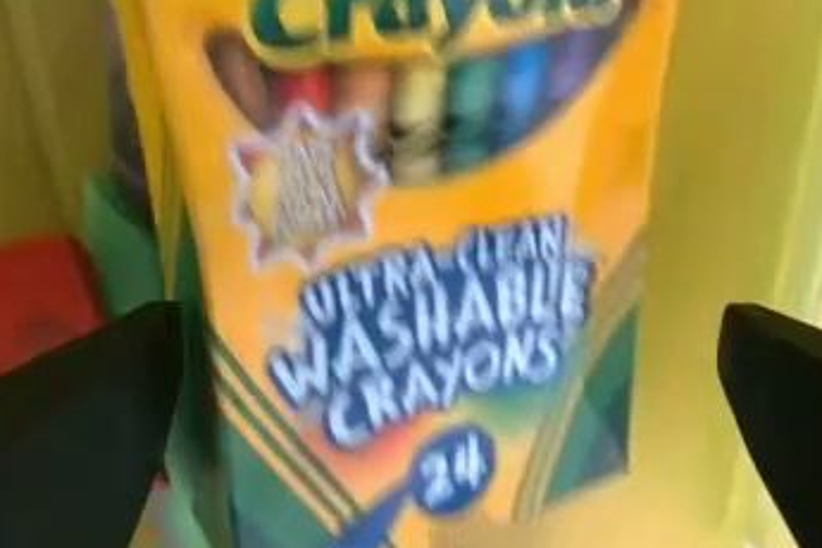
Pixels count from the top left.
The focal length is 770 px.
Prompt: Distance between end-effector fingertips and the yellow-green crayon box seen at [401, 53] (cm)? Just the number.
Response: 4.2

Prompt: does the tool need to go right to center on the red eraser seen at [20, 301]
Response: no

